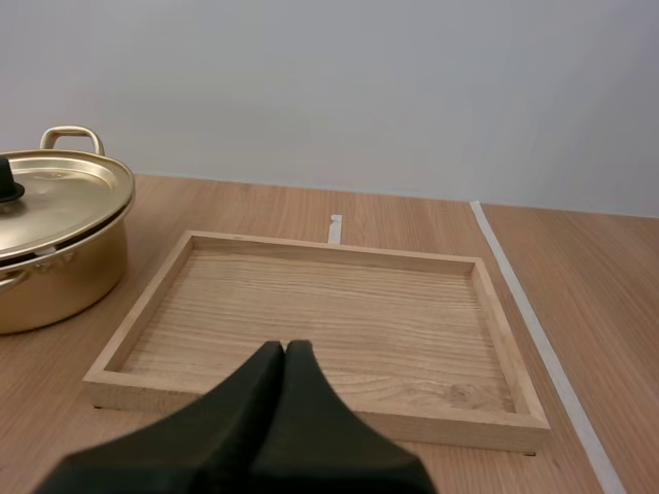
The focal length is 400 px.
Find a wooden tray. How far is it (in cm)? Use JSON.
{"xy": [408, 329], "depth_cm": 28.9}
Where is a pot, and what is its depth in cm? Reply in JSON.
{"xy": [65, 200], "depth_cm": 28.3}
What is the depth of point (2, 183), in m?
0.267
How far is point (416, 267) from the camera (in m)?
0.344
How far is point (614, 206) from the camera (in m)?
0.469
